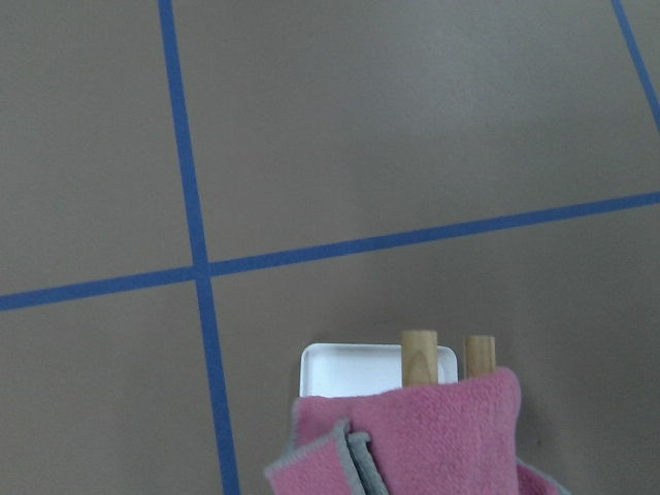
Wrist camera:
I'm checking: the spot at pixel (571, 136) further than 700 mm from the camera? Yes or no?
no
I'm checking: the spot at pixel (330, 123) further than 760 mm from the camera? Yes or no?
no
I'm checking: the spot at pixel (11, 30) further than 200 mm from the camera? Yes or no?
yes
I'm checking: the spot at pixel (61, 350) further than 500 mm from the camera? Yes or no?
no
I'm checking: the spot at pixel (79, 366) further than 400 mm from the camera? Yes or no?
no
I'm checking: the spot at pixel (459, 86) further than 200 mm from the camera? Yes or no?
yes
